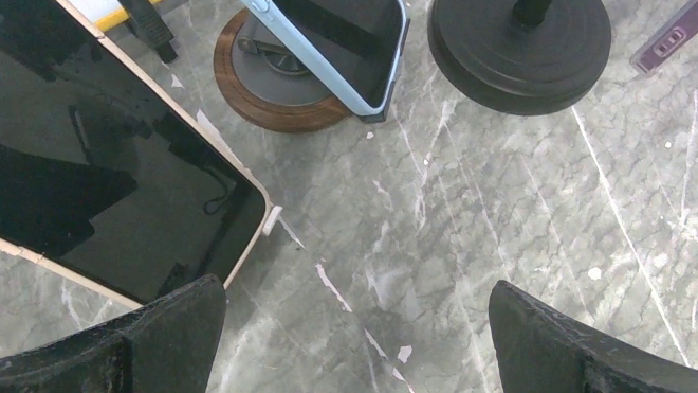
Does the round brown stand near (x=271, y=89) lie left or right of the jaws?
left
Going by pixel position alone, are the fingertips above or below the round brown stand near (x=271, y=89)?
below
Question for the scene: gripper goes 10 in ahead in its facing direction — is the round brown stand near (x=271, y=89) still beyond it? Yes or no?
no
